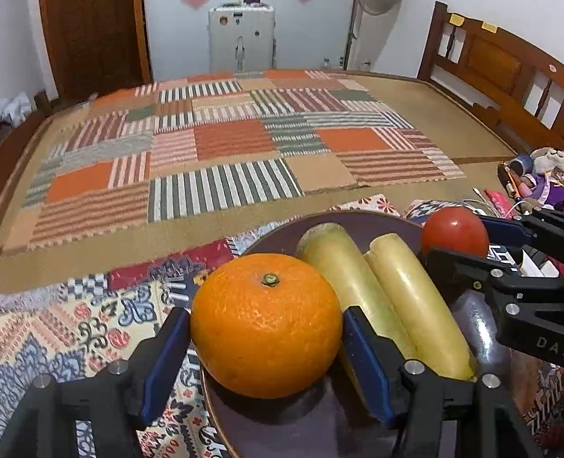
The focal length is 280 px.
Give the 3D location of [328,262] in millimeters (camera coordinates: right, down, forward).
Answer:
(25, 18, 149)

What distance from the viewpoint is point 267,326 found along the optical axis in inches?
3.70

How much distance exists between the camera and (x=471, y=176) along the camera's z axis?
662 millimetres

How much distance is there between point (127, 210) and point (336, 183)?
416mm

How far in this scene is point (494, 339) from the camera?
13.8 cm

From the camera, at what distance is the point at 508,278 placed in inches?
4.07

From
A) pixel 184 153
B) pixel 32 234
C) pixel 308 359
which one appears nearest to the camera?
pixel 308 359

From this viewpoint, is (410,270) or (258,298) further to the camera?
(410,270)

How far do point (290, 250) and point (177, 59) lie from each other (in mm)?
1904

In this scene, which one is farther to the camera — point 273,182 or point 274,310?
point 273,182

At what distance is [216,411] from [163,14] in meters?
1.981

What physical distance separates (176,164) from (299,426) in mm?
566

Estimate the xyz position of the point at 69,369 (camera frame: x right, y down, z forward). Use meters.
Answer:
(-0.139, 0.092, 0.127)

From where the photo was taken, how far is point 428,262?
0.495 feet

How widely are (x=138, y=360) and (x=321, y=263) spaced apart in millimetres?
105

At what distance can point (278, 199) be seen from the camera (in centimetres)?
51.5

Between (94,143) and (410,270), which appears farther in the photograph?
(94,143)

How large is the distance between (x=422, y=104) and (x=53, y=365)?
1323 mm

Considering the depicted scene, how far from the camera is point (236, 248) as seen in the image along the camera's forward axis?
0.435m

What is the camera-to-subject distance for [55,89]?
164.7 cm

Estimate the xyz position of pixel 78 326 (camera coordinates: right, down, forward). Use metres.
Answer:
(-0.142, 0.068, 0.149)

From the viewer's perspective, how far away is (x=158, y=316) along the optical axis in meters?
0.163

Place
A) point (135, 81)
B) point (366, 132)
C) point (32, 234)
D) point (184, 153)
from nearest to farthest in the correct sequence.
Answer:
point (32, 234) < point (184, 153) < point (366, 132) < point (135, 81)
